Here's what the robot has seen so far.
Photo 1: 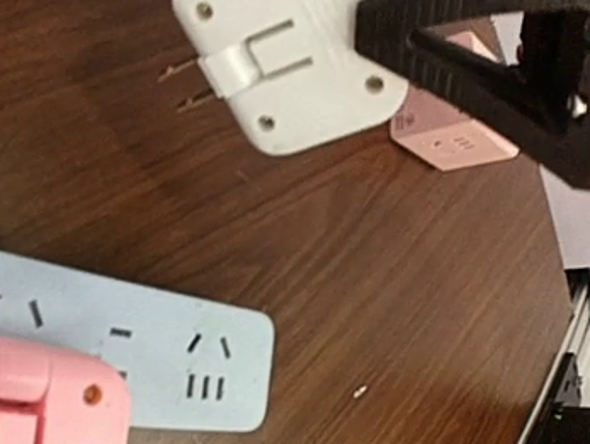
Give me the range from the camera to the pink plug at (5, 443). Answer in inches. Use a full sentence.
The distance between the lens and the pink plug at (5, 443) is 4.6 inches.

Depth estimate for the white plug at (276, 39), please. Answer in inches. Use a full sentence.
Along the camera's viewing axis, the white plug at (276, 39) is 6.0 inches out.

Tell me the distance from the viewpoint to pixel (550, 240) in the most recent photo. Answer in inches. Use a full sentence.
Relative to the camera, pixel (550, 240) in the most recent photo sits at a depth of 21.5 inches.

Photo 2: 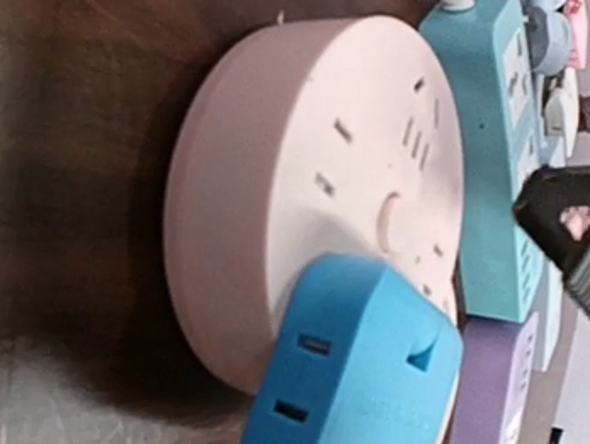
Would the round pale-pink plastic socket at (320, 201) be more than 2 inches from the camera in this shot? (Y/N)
Y

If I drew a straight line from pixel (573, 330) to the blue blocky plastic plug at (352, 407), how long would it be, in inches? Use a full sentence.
Measured point to point, pixel (573, 330) and the blue blocky plastic plug at (352, 407) are 29.3 inches apart.

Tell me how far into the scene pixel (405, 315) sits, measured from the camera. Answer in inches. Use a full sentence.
The camera depth at pixel (405, 315) is 4.4 inches.

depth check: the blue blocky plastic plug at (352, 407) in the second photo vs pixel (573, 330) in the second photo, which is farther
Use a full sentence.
Of the pair the blue blocky plastic plug at (352, 407) in the second photo and pixel (573, 330) in the second photo, the one farther out is pixel (573, 330) in the second photo.

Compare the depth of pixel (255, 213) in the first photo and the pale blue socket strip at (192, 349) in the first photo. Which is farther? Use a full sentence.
Between the pale blue socket strip at (192, 349) in the first photo and pixel (255, 213) in the first photo, the one that lies farther from the camera is pixel (255, 213) in the first photo.

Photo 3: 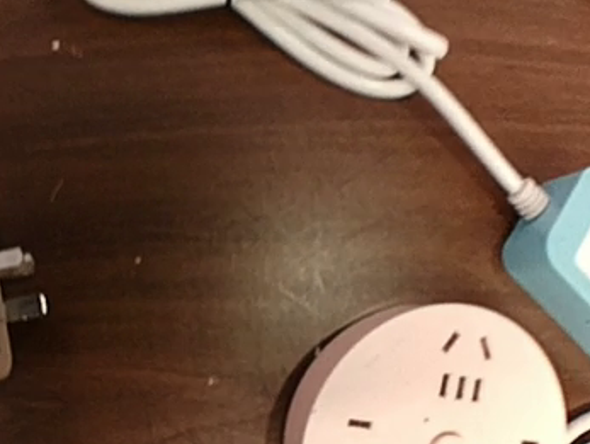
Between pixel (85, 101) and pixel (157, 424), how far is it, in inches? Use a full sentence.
The Euclidean distance from pixel (157, 424) to pixel (85, 101) measures 4.8 inches.

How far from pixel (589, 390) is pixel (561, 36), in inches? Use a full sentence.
The segment joining pixel (561, 36) and pixel (589, 390) has a length of 6.4 inches.

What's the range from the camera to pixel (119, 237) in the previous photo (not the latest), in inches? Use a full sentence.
Relative to the camera, pixel (119, 237) in the previous photo (not the latest) sits at a depth of 4.3 inches.

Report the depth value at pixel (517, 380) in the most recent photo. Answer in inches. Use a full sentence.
The camera is separated from pixel (517, 380) in the most recent photo by 7.2 inches.

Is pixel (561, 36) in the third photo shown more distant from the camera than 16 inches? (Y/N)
N

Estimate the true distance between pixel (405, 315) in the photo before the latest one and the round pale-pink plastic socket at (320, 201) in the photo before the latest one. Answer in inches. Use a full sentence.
The Euclidean distance from pixel (405, 315) in the photo before the latest one to the round pale-pink plastic socket at (320, 201) in the photo before the latest one measures 1.1 inches.

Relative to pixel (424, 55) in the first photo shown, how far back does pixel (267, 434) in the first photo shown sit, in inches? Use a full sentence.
From the viewpoint, pixel (267, 434) in the first photo shown is farther than pixel (424, 55) in the first photo shown by approximately 3.6 inches.

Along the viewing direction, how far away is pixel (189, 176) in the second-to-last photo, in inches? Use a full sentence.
Pixel (189, 176) in the second-to-last photo has a depth from the camera of 4.2 inches.

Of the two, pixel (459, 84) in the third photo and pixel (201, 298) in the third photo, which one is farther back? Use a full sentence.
Between pixel (459, 84) in the third photo and pixel (201, 298) in the third photo, the more distant from the lens is pixel (459, 84) in the third photo.

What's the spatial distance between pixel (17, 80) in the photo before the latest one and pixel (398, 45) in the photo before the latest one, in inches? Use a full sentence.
Pixel (17, 80) in the photo before the latest one and pixel (398, 45) in the photo before the latest one sit about 3.4 inches from each other.

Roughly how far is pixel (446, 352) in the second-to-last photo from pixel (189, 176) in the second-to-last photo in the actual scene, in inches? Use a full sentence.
The distance separating pixel (446, 352) in the second-to-last photo and pixel (189, 176) in the second-to-last photo is roughly 3.0 inches.

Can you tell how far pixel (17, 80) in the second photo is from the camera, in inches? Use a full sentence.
The distance between the camera and pixel (17, 80) in the second photo comes out to 3.5 inches.

